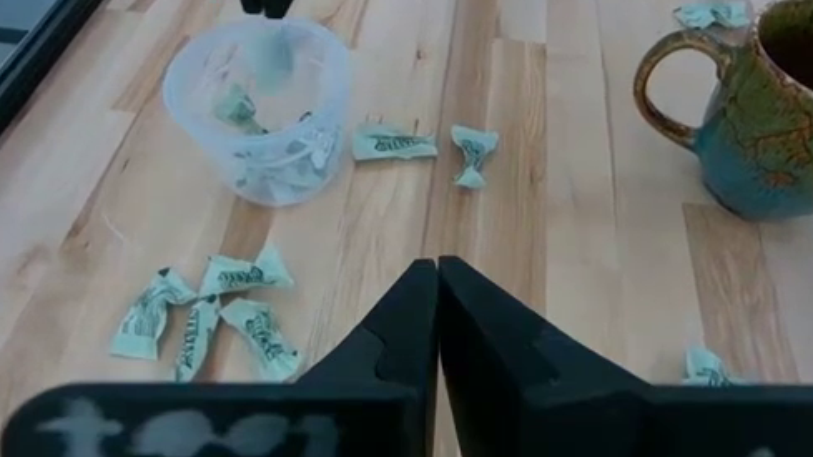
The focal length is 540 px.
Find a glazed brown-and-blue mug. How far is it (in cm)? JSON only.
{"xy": [797, 100], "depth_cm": 25.7}
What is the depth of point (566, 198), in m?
0.352
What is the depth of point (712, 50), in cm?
29.3
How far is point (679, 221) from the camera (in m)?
0.341
